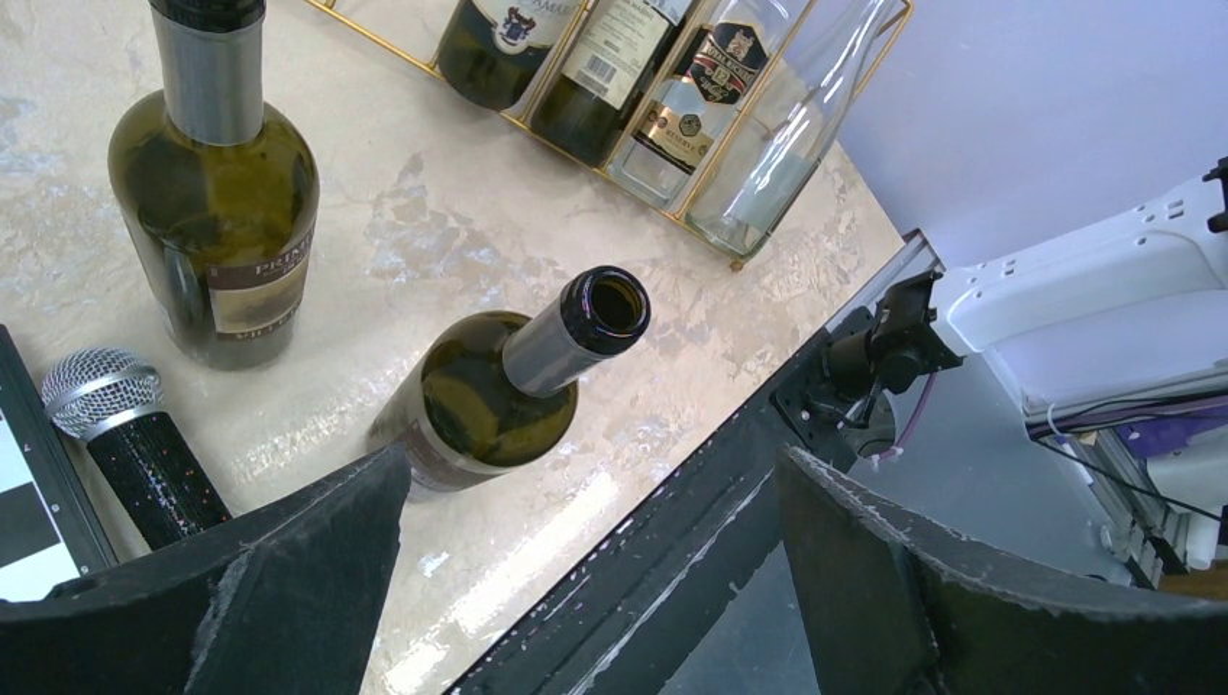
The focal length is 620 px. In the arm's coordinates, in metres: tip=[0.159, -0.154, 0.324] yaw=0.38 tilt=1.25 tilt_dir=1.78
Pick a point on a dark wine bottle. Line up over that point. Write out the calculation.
Dark wine bottle: pixel (629, 32)
Spot straight below the gripper: (379, 541)
Gap right in the image ≈ 0.114 m
Gap up in the image ≈ 0.384 m
Image right, in the arm's axes = (cos(yaw), sin(yaw)) = (cos(0.38), sin(0.38)) = (0.929, 0.371)
Image up, in the arm's axes = (-sin(yaw), cos(yaw)) = (-0.371, 0.929)
Move = gap right × image right + gap up × image up = 0.114 × (0.929, 0.371) + 0.384 × (-0.371, 0.929) = (-0.037, 0.399) m
Goal = tip + move = (0.159, -0.154) + (-0.037, 0.399) = (0.122, 0.245) m
Distance to move = √((-0.037)² + 0.399²) = 0.401 m
Lined up already (within 0.02 m)? 0.401 ≥ 0.02, so no
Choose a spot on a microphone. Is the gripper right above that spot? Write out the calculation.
Microphone: pixel (104, 384)
Spot straight below the gripper: (379, 541)
Gap right in the image ≈ -0.154 m
Gap up in the image ≈ 0.069 m
Image right, in the arm's axes = (cos(yaw), sin(yaw)) = (cos(0.38), sin(0.38)) = (0.929, 0.371)
Image up, in the arm's axes = (-sin(yaw), cos(yaw)) = (-0.371, 0.929)
Move = gap right × image right + gap up × image up = -0.154 × (0.929, 0.371) + 0.069 × (-0.371, 0.929) = (-0.169, 0.007) m
Goal = tip + move = (0.159, -0.154) + (-0.169, 0.007) = (-0.010, -0.147) m
Distance to move = √((-0.169)² + 0.007²) = 0.169 m
Lined up (within 0.02 m)? 0.169 ≥ 0.02, so no
